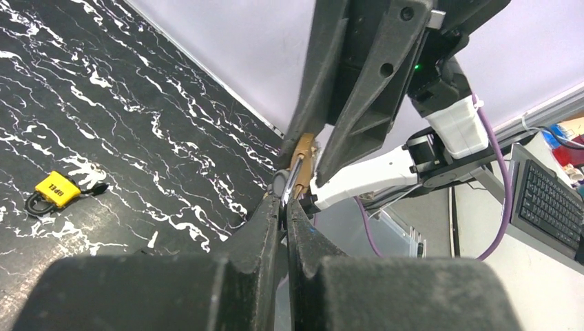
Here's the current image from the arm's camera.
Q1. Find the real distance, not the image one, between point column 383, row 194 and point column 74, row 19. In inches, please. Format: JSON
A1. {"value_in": 34.0}

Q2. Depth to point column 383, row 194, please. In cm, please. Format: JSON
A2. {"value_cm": 86.4}

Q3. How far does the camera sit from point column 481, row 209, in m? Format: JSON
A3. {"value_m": 2.787}

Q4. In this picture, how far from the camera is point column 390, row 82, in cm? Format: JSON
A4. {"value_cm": 19.7}

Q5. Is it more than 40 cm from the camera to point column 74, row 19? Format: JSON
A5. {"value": true}

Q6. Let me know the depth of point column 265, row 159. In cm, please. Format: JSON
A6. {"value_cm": 76.6}

